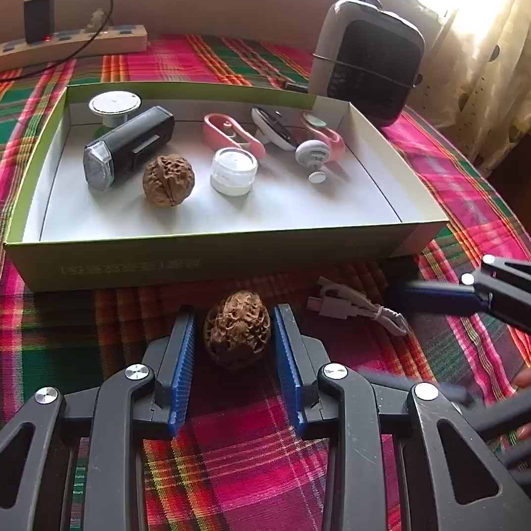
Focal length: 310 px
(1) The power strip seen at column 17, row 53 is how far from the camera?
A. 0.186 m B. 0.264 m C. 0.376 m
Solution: B
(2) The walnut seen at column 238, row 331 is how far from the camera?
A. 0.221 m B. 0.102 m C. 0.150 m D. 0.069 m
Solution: B
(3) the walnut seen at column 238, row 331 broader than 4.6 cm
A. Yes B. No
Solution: B
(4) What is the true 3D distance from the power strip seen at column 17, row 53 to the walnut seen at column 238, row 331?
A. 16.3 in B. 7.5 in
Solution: A
